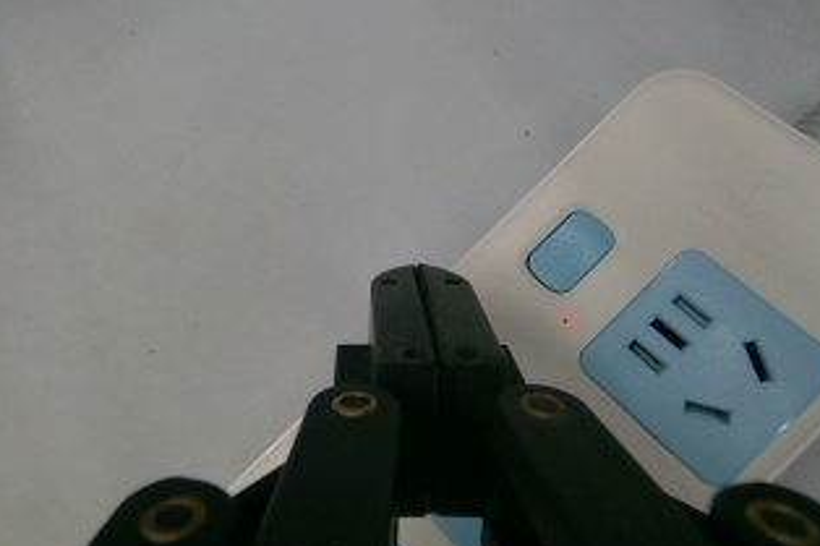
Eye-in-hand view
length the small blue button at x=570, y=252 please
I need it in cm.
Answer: 1.8 cm
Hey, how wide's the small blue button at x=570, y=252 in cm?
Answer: 1.1 cm
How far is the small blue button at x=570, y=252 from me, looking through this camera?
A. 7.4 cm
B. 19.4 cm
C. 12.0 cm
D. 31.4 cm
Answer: C. 12.0 cm
